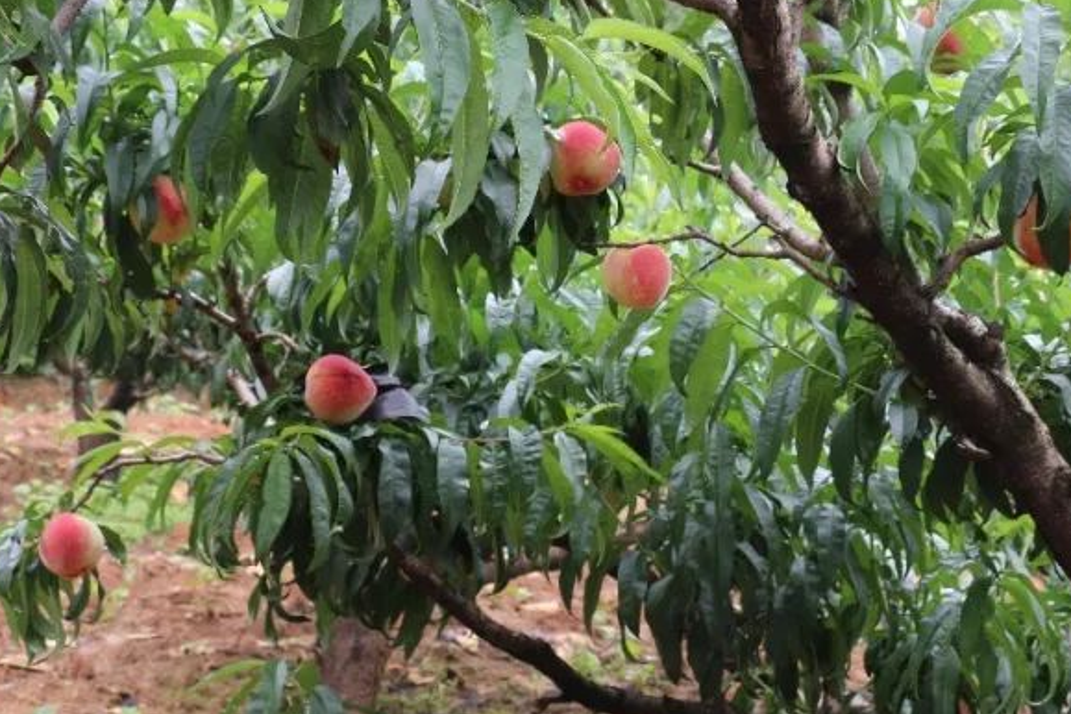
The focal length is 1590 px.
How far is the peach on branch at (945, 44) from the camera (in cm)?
185.4
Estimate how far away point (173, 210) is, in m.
1.891
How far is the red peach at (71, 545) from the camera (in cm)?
219.9
